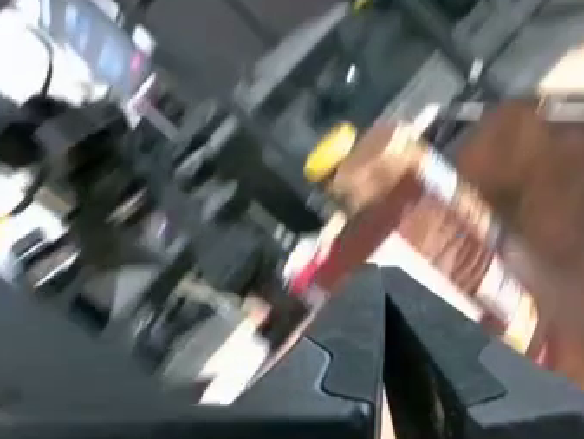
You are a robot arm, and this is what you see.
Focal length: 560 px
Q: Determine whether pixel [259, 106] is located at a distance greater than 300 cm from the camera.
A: No
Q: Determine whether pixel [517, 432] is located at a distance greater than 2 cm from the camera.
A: Yes
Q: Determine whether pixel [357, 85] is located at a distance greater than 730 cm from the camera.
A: No
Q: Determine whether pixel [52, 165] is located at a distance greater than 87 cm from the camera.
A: No
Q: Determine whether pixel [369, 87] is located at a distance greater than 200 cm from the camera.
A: Yes
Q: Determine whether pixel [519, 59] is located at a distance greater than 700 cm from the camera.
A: No
